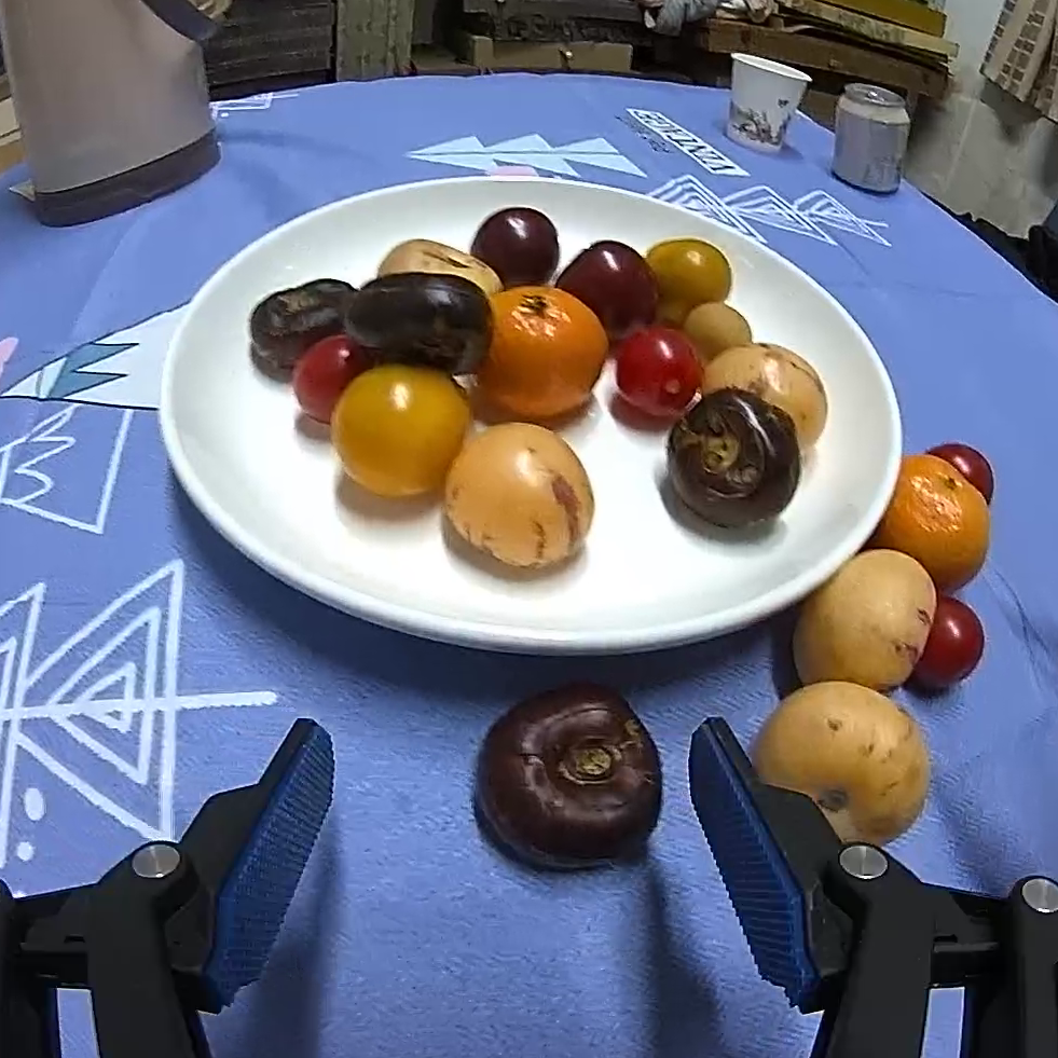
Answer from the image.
Q1. If the photo were rotated 90 degrees clockwise, which would be further left: the dark-brown round fruit seen at [566, 781] or the can seen at [873, 124]?
A1. the dark-brown round fruit

Q2. With zero at the image's left edge, would a horizontal ruler reading at the dark purple fruit seen at [512, 241] exceed one at the can seen at [873, 124]?
A2. no

Q3. After the wrist spins the camera 180 degrees about its viewing axis, where does the can seen at [873, 124] appear, right or left?
A3. left

Q4. With depth measured from the camera, does `depth(the can seen at [873, 124]) < depth(the dark-brown round fruit seen at [566, 781])` hold?
A4. no

Q5. Cutting a taut straight cable from the camera to each object, which object, the dark-brown round fruit seen at [566, 781] or the dark purple fruit seen at [512, 241], gets the shorter cable?
A5. the dark-brown round fruit

